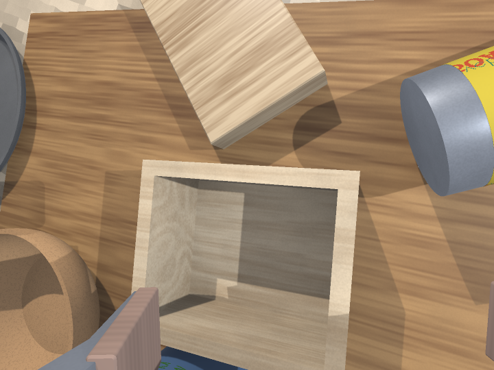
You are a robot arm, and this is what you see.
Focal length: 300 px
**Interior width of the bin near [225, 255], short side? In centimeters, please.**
About 7.5 centimetres.

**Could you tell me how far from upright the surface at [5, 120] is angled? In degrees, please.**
About 90 deg.

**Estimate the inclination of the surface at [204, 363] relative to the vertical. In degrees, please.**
About 0 deg.

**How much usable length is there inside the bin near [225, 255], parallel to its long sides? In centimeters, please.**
About 9.0 centimetres.

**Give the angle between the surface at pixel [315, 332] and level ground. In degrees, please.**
About 90 deg.

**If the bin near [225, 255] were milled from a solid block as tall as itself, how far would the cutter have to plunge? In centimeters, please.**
About 4.7 centimetres.

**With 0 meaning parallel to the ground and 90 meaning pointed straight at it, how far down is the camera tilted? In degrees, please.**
About 71 deg.

